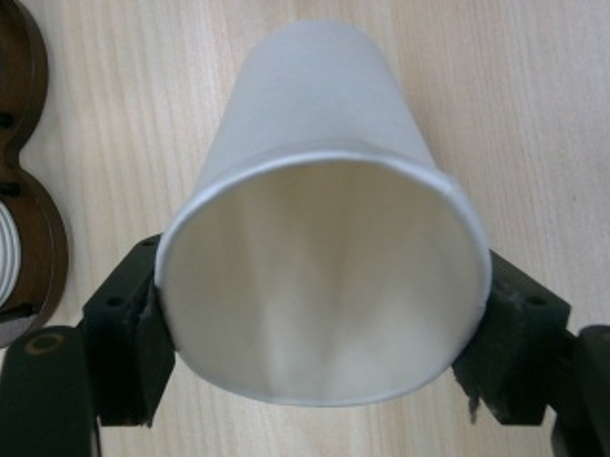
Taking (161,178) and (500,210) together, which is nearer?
(500,210)

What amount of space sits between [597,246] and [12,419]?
0.199 metres

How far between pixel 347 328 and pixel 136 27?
0.651 feet

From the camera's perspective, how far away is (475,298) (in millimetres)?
73

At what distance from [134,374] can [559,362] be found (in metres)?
0.068

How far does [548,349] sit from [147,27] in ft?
0.714

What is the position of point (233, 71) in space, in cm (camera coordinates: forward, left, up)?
(19.7, 3.5, 7.6)

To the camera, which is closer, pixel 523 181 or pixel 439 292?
pixel 439 292

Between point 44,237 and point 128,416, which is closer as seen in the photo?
point 128,416

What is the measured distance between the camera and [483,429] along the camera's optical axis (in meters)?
0.182

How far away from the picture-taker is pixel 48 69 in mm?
214

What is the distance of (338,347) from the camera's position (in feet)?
0.270

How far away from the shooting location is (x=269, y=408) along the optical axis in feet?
0.646

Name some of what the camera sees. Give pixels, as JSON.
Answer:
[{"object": "cup", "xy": [325, 237]}]

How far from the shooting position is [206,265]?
0.072 m

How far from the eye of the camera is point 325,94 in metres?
0.070

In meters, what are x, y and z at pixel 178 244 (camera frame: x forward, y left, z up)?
(0.067, 0.021, -0.003)

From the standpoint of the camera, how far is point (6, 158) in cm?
20.9
